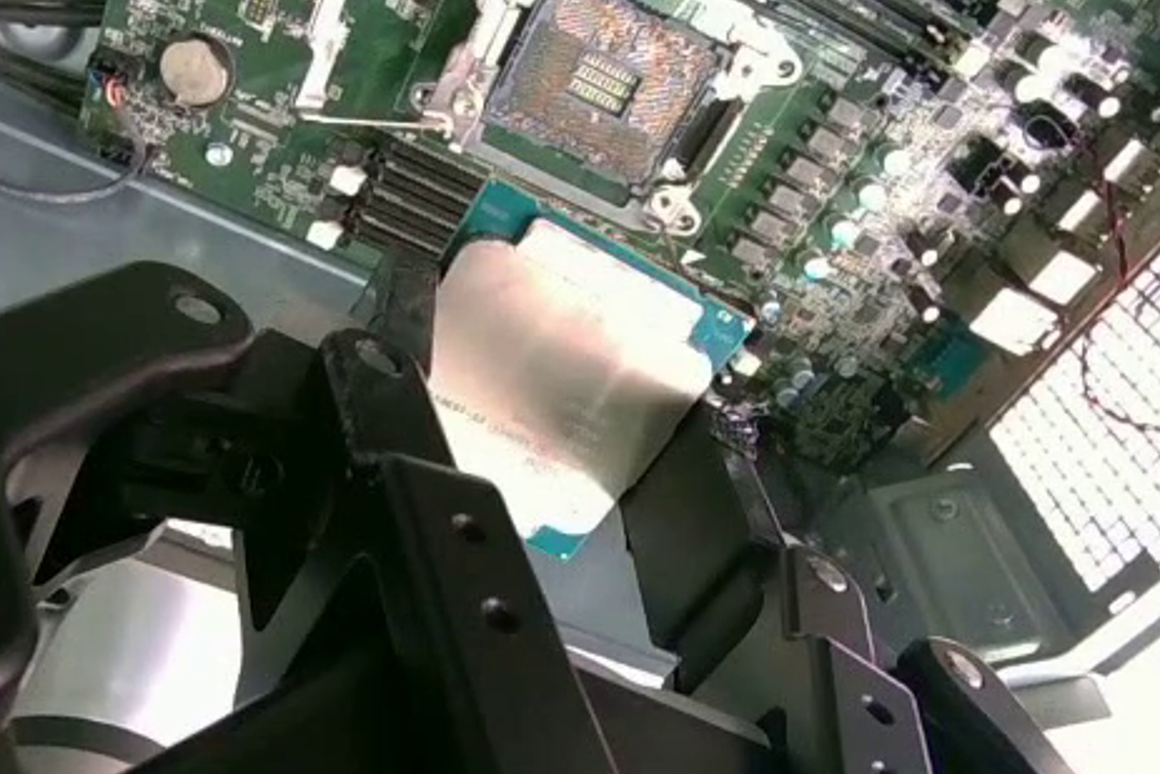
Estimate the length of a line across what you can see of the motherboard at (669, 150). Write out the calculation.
True size ≈ 32.3 cm
Edge pixels: (103, 150), (1153, 150)
Apparent size = 1153 - 103 = 1050 px
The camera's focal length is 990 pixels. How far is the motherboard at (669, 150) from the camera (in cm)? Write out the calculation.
Distance = focal length * true size / apparent size = 990 * 32.3 / 1050 = 30.5 cm
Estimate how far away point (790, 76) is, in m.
0.298
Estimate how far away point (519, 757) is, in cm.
6.6
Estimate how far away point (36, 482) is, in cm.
8.2
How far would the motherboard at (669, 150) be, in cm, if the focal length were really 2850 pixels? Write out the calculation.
Distance = focal length * true size / apparent size = 2850 * 32.3 / 1050 = 87.7 cm
